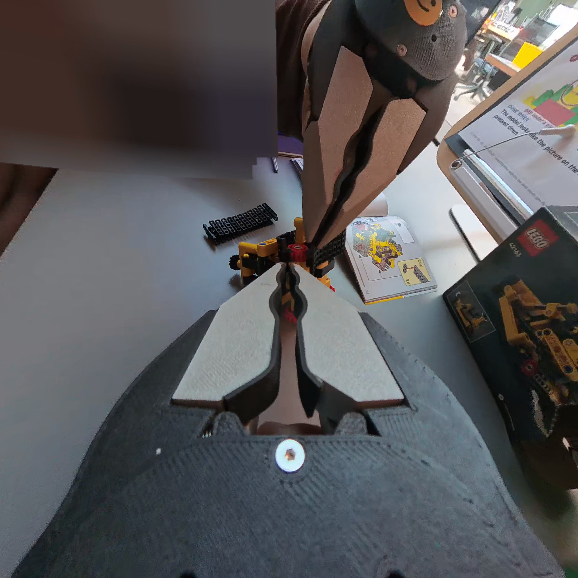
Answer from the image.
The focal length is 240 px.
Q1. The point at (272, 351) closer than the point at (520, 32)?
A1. Yes

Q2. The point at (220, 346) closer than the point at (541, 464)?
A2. Yes

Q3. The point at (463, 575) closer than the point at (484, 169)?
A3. Yes

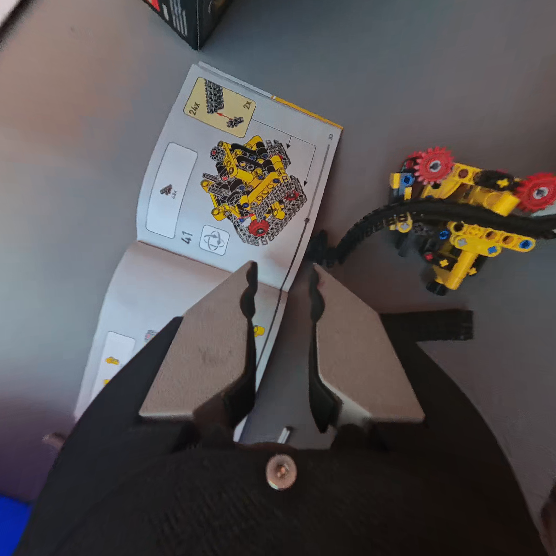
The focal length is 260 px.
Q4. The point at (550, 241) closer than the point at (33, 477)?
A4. No

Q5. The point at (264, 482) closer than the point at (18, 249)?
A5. Yes

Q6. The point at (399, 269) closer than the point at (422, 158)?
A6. No

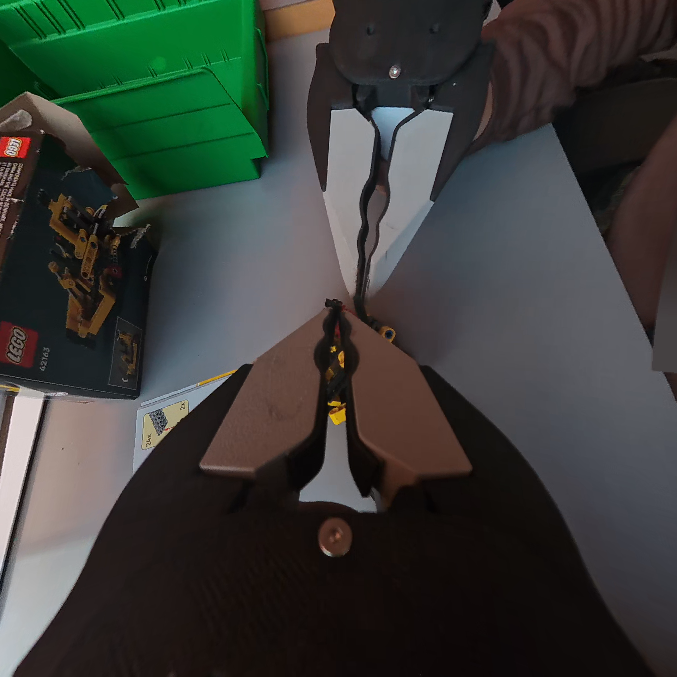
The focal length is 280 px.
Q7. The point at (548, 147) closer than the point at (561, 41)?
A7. No

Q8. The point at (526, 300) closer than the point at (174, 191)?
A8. Yes

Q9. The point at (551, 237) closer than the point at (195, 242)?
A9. Yes

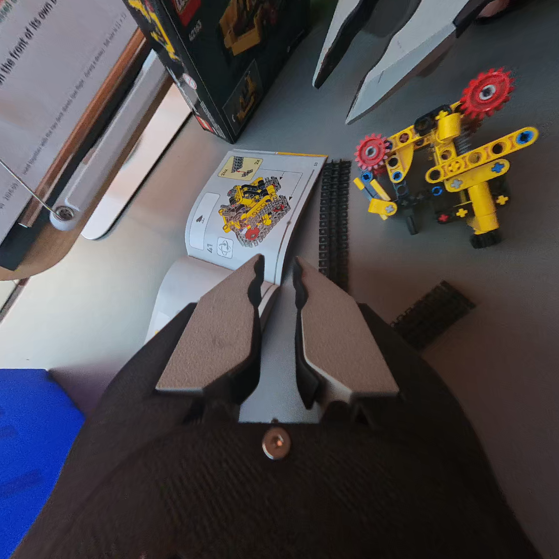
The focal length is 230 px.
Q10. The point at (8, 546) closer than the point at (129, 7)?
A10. Yes

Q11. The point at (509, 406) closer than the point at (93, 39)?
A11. Yes

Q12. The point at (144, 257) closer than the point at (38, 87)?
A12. No

